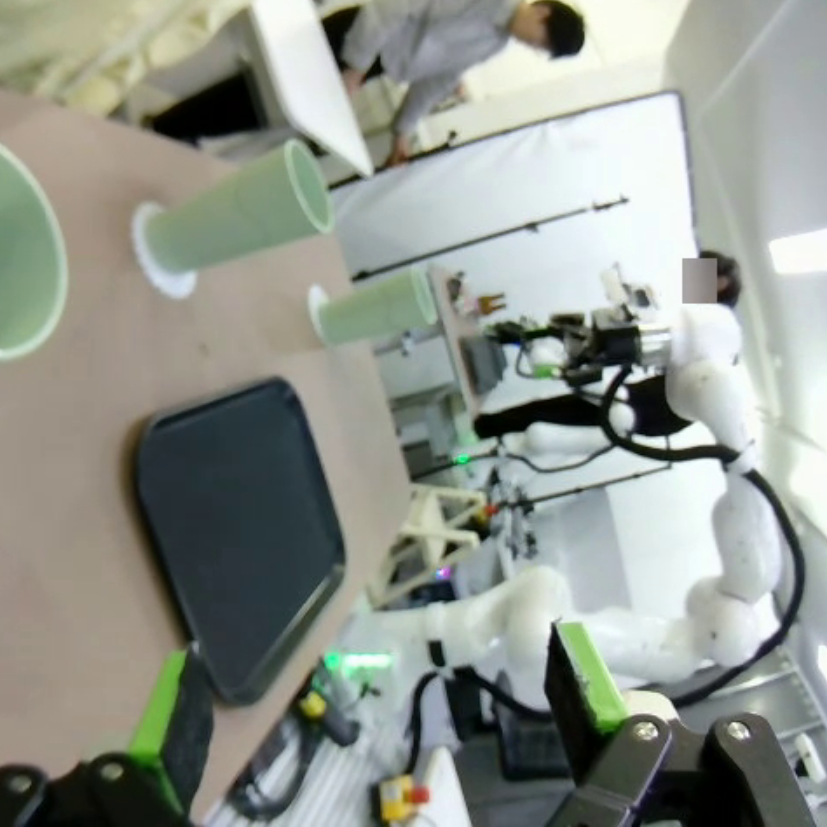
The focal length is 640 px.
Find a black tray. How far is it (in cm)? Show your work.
Pixel: (232, 494)
Edges: (203, 403), (286, 658)
Apparent span = sqrt((286 - 203)**2 + (658 - 403)**2) = 268 px
True span ~ 26.1 cm
Depth = focal length * true span / apparent span = 640 * 26.1 / 268 = 62.3 cm
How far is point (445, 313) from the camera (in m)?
2.163
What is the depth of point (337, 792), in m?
0.910
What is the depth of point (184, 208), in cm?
54.9
